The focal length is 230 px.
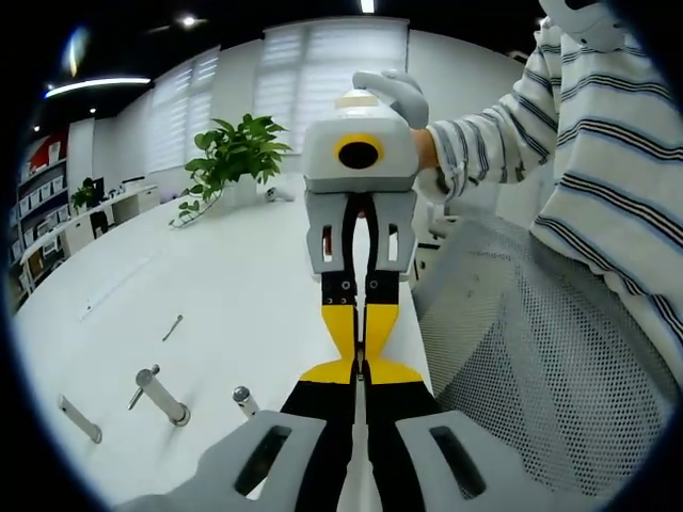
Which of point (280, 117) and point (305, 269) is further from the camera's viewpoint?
point (280, 117)

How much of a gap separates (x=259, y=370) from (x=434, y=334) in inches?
8.68

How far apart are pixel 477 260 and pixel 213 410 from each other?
0.345 metres

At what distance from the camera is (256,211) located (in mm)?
708

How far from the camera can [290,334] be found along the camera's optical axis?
25.3 centimetres

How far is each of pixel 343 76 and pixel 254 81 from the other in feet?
3.519

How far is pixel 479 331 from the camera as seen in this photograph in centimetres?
22.7

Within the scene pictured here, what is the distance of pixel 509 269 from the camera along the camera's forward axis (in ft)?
0.738

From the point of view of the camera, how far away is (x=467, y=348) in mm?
227

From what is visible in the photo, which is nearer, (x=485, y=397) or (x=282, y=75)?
(x=485, y=397)

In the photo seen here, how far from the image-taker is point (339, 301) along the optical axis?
0.515 feet

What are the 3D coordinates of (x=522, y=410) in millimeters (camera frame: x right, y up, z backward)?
(144, -131, -124)

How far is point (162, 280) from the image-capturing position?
12.10 inches

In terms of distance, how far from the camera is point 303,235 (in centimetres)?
54.0

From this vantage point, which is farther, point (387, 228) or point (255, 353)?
point (255, 353)

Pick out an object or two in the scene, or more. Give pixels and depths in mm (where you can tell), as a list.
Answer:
- striped sleeve (496, 145)
- green plant (234, 148): 603 mm

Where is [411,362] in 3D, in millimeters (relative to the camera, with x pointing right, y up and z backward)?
(60, -112, -227)

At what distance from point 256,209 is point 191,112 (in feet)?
9.660
